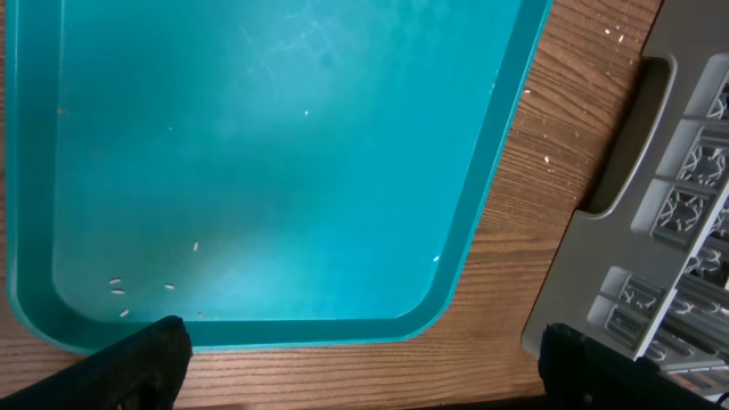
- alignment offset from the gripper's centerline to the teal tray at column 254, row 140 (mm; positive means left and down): (70, -6)
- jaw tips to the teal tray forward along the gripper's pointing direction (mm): 159
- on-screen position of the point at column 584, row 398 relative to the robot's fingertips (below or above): below
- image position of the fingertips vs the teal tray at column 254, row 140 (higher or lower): lower
